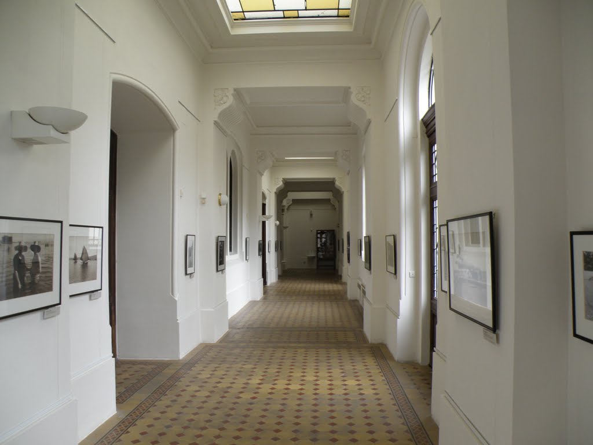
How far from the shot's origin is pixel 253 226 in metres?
15.2

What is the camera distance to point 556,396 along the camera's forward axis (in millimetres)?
2553

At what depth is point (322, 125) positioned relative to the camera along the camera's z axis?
14.0m

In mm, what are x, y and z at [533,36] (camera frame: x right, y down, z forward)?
(1377, -1084, 2592)

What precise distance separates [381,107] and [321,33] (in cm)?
183

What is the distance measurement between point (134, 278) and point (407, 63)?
565 centimetres

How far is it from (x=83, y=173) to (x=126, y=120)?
9.27 ft

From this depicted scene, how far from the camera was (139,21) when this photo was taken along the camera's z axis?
20.2ft

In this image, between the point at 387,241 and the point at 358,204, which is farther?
the point at 358,204

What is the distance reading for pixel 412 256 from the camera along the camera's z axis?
23.3 ft

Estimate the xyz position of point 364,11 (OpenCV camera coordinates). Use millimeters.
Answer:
(1165, -3613, 7621)

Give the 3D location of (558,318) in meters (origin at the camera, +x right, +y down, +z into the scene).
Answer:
(1.50, 0.55, 2.55)

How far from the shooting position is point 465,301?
3.34 metres

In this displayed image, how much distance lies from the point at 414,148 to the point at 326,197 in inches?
846

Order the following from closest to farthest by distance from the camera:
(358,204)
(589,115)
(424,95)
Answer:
(589,115) → (424,95) → (358,204)

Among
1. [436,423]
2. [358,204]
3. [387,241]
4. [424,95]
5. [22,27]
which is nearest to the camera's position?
[22,27]

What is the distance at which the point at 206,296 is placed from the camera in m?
8.75

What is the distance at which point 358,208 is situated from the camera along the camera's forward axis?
14383 millimetres

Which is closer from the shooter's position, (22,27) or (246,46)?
(22,27)

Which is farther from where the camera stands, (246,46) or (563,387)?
(246,46)

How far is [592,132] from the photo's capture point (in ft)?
7.77

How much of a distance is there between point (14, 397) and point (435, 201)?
566cm

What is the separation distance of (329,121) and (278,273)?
1457cm
